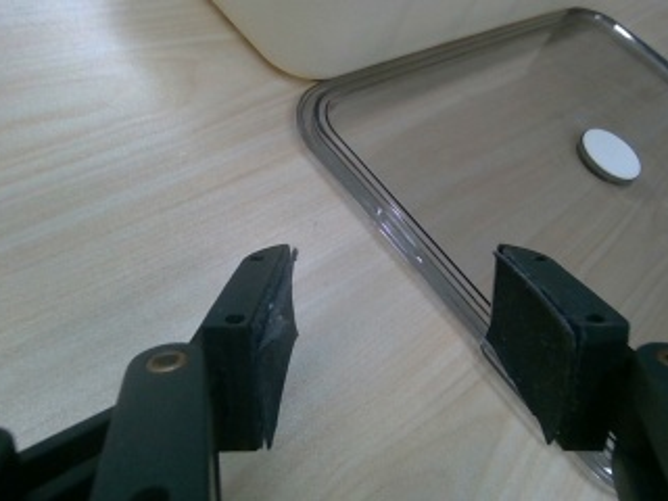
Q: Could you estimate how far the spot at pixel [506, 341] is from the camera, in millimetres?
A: 92
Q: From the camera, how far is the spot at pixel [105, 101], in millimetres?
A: 173
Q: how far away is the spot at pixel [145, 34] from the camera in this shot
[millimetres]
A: 197
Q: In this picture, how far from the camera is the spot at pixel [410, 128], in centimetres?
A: 21.4
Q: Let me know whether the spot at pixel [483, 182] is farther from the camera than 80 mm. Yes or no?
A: Yes.
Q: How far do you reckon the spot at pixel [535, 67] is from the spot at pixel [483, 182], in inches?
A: 4.8
